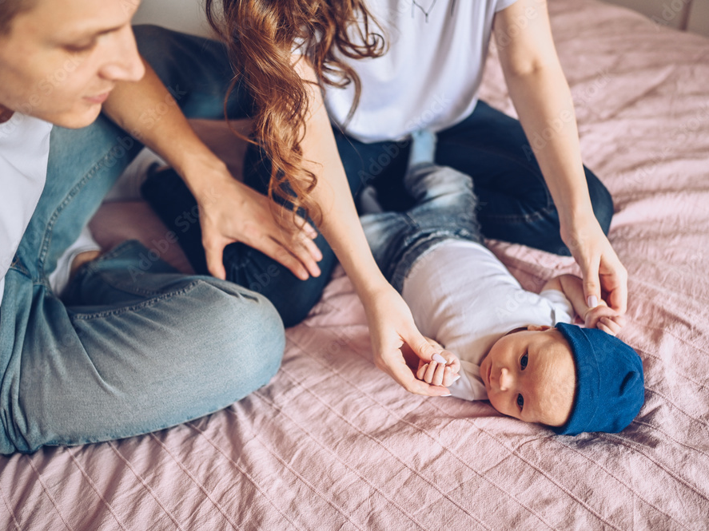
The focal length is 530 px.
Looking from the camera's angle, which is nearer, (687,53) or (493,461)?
(493,461)

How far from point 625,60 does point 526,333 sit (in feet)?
3.38

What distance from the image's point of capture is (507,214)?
1076mm

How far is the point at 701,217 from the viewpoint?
1027 millimetres

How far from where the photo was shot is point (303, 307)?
3.31 ft

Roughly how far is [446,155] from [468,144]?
0.17ft

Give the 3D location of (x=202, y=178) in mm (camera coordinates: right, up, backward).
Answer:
(-277, 159, -963)

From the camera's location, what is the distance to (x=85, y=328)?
821mm

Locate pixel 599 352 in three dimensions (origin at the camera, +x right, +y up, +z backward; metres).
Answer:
(0.36, -0.13, -0.78)

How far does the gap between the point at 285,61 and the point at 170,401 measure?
20.9 inches

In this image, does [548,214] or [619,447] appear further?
[548,214]

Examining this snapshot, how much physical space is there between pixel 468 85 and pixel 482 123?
112mm

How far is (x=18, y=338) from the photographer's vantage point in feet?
2.55

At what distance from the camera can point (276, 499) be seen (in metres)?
0.70

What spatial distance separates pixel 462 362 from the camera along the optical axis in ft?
2.90

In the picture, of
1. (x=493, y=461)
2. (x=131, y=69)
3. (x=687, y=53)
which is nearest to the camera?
(x=131, y=69)

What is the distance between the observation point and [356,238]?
88 cm

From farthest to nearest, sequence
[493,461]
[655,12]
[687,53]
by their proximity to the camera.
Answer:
[655,12] → [687,53] → [493,461]

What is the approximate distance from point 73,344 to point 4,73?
407 mm

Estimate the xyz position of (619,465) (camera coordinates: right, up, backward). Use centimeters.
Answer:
(35, -26, -69)

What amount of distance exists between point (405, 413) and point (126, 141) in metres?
0.72

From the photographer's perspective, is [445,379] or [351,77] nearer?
[445,379]

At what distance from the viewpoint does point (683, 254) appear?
96 cm
